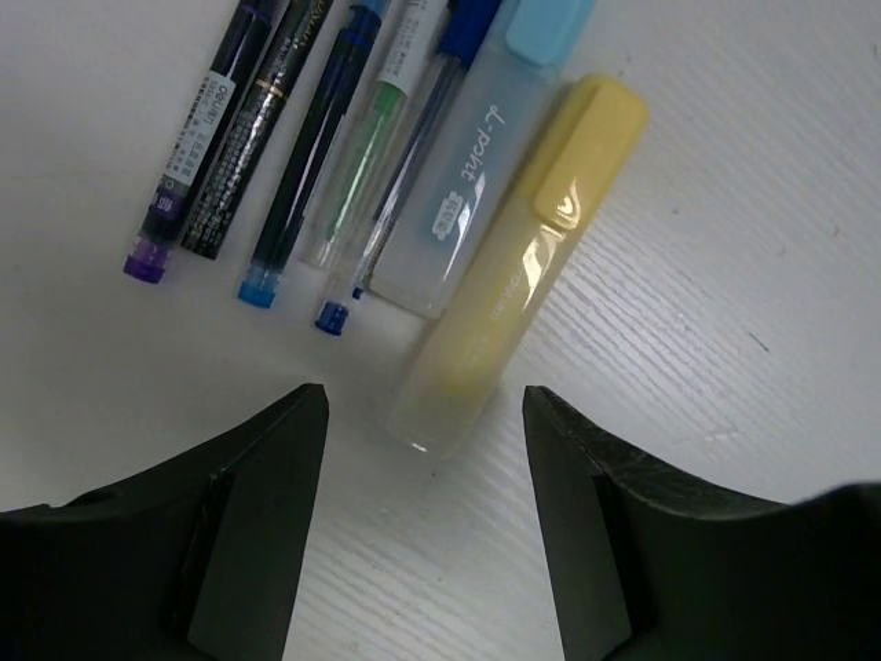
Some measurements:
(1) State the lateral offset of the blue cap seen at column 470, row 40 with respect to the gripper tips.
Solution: Right by 1.3 cm.
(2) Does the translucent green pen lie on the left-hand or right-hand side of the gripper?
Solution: Left.
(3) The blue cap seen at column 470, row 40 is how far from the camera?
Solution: 14.7 cm.
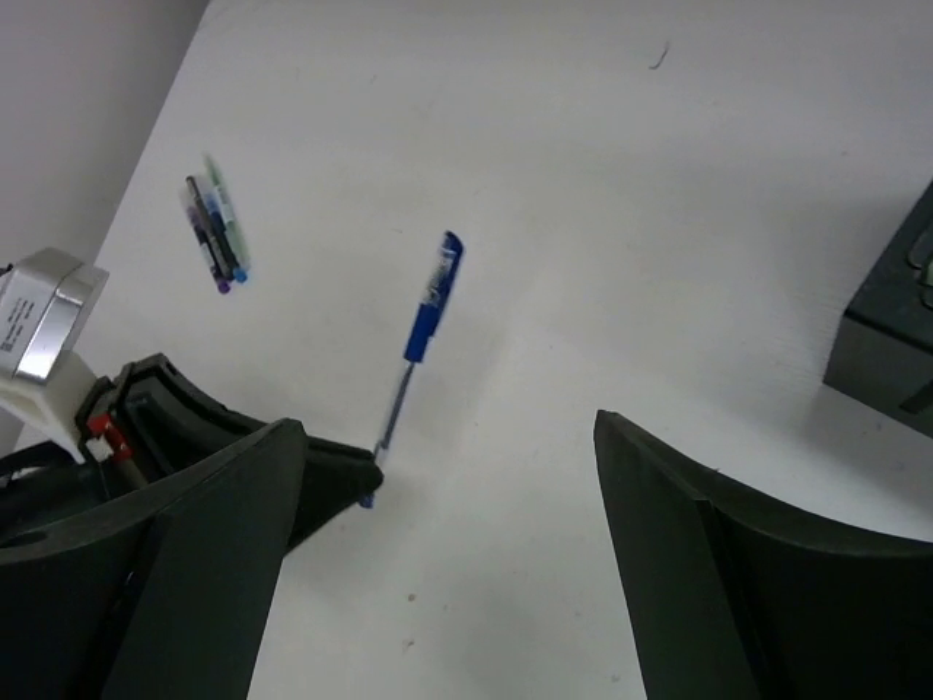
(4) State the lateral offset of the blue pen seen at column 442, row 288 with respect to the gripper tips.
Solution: Left by 1.2 cm.
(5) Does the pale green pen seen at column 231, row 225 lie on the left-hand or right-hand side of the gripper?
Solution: Left.
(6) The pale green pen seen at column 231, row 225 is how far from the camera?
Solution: 51.7 cm.
